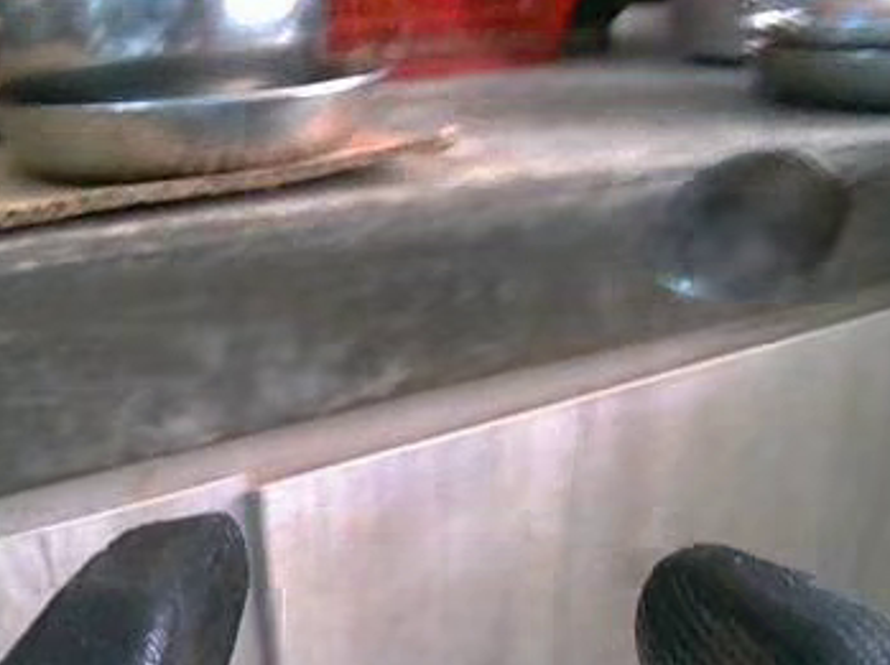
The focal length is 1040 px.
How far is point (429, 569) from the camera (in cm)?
44.7
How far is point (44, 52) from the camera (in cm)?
37.1
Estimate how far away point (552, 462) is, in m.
0.46
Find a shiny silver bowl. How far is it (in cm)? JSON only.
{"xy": [167, 115], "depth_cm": 35.2}
